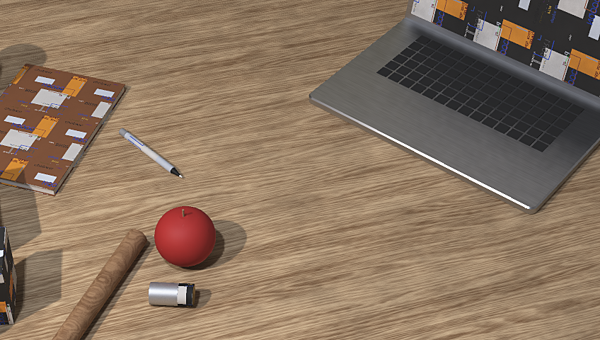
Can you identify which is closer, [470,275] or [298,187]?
[470,275]

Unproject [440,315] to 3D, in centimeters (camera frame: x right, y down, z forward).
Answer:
(15.9, 16.5, 138.4)

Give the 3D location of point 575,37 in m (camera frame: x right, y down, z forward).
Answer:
(0.369, -0.178, 1.634)

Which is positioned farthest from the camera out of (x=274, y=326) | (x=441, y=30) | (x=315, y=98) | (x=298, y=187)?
(x=441, y=30)

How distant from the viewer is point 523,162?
155.8 cm

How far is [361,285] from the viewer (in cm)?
141.7

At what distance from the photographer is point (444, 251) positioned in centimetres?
145.9

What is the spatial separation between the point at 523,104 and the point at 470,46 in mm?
142

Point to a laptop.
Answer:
(482,91)

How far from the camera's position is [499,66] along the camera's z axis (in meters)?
1.705

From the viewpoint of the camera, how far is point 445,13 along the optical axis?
1745 millimetres

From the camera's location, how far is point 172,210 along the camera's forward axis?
1419 millimetres

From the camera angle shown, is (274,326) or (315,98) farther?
(315,98)

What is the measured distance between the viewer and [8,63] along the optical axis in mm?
1721

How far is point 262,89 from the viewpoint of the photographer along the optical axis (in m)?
1.682

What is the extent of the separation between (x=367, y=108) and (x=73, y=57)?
0.430 m

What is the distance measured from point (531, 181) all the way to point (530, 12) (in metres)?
0.265

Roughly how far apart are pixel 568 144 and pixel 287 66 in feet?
1.332

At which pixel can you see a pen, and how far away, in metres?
(148, 151), 1.572 metres
